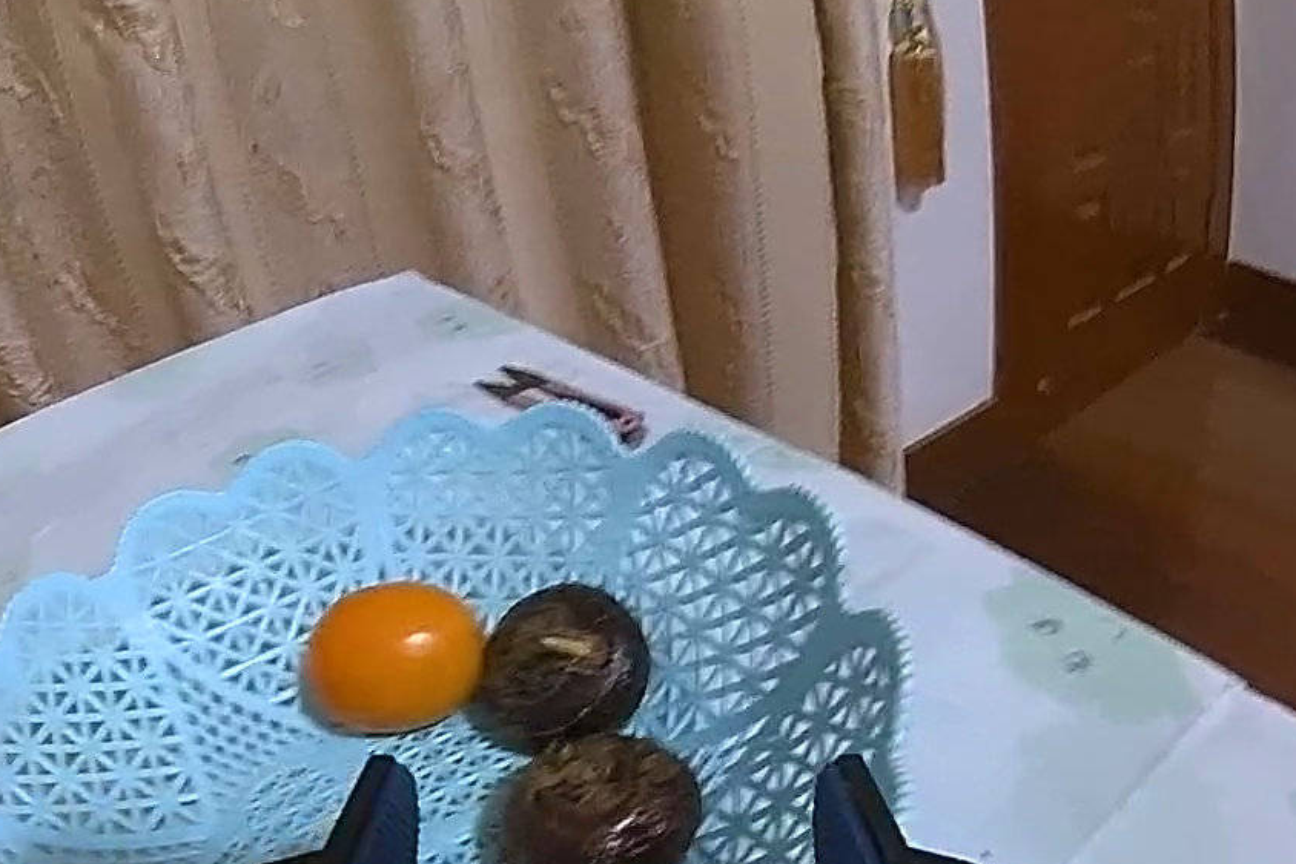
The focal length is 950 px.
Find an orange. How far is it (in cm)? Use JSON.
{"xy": [390, 662], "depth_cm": 21.2}
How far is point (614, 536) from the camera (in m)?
0.234
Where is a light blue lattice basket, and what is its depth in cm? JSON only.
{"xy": [126, 752], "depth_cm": 21.5}
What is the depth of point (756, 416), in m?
0.957
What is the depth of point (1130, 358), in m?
1.730
